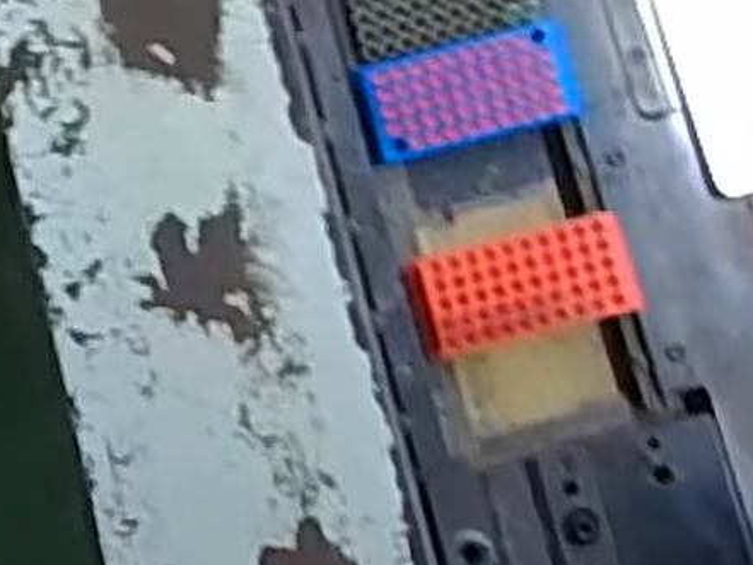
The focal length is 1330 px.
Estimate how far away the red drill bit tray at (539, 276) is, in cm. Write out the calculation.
Opposite edges: (417, 314), (633, 258)
Actual span ~ 12.0 cm
Span in pixels = sqrt((633 - 417)**2 + (314 - 258)**2) = 223 px
Depth = focal length * actual span / span in pixels = 1330 * 12.0 / 223 = 71.6 cm
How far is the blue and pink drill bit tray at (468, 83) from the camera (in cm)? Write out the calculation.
Opposite edges: (367, 118), (573, 65)
Actual span ~ 11.7 cm
Span in pixels = sqrt((573 - 367)**2 + (118 - 65)**2) = 213 px
Depth = focal length * actual span / span in pixels = 1330 * 11.7 / 213 = 73.1 cm
